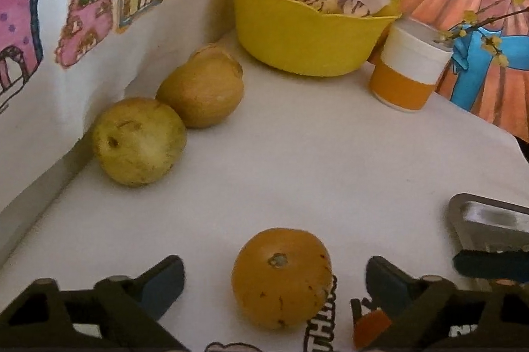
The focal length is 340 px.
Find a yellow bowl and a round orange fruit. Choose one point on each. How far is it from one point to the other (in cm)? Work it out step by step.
Yellow bowl: at (291, 37), depth ≈ 31.8 cm
Round orange fruit: at (281, 275), depth ≈ 13.3 cm
Gap in the image plane ≈ 18.0 cm
Depth gap = 31.8 − 13.3 = 18.5 cm
Total distance = √(gap in the image plane² + depth gap²) = √(18.0² + 18.5²) = 25.8 cm
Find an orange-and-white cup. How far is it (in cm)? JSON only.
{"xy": [413, 60], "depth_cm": 34.4}
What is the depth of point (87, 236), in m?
0.16
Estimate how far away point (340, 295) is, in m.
0.18
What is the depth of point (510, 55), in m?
0.61
